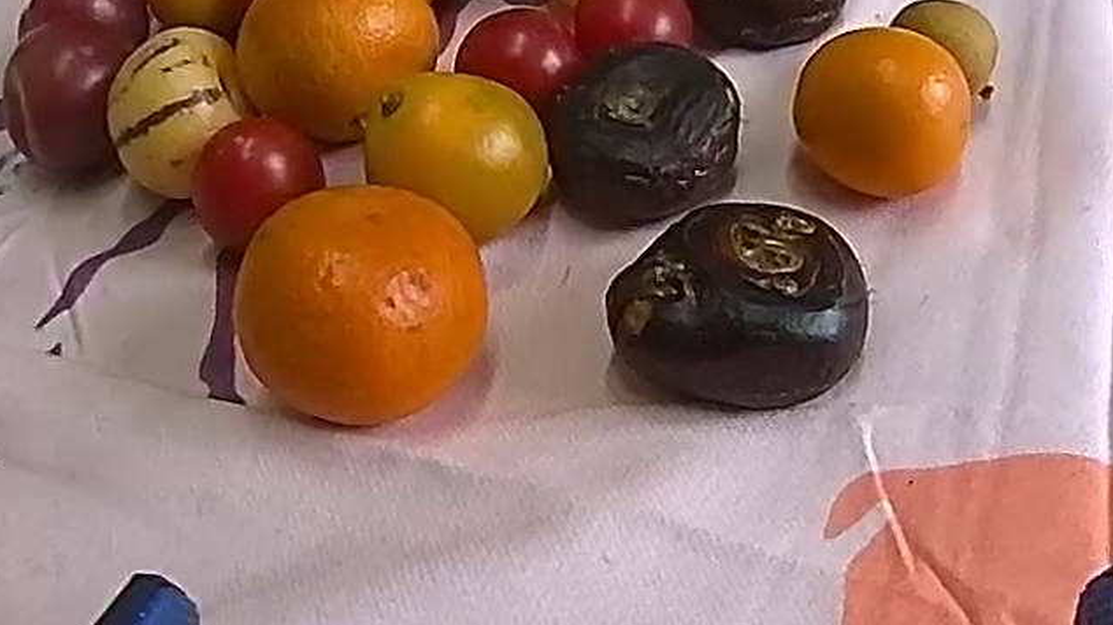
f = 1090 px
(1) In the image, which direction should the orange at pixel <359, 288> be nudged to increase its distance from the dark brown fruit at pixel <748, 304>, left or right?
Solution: left
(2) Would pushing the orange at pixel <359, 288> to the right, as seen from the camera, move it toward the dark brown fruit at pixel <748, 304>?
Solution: yes
